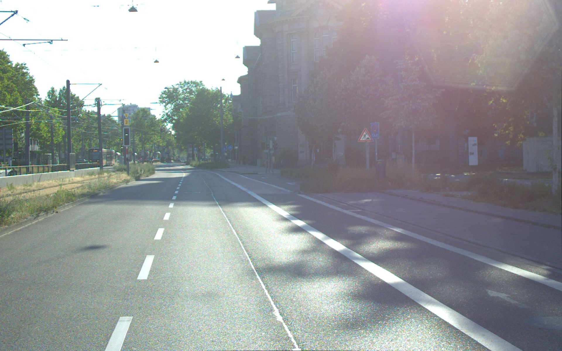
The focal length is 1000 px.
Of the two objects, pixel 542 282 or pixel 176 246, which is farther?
pixel 176 246

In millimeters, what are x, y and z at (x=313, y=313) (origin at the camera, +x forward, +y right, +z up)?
(9894, 343, -1393)

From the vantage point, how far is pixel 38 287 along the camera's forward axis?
38.2ft

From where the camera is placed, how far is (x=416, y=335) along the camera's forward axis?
28.4 ft

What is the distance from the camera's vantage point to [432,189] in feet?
116

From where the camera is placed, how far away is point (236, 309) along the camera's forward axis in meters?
10.2

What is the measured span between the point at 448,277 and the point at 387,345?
15.5 feet

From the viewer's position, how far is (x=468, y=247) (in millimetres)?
16903

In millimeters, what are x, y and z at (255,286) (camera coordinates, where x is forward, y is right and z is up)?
(11789, -272, -1336)

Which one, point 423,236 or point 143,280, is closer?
point 143,280

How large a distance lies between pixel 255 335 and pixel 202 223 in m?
13.8

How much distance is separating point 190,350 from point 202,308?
2076 millimetres

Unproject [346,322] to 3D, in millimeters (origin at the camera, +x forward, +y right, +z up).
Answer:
(9353, 628, -1394)

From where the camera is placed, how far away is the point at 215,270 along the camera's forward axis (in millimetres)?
13383

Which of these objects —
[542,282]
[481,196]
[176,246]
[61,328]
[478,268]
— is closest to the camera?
[61,328]

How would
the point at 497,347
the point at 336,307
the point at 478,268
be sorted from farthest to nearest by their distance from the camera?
the point at 478,268
the point at 336,307
the point at 497,347

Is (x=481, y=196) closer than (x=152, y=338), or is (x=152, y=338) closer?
(x=152, y=338)

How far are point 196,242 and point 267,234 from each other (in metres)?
2.22

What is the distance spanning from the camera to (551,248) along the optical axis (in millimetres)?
16168

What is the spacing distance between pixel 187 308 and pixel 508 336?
10.6 feet

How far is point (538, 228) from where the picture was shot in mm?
19872

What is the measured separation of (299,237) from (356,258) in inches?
143

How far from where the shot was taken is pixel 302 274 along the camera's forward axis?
13.1 metres
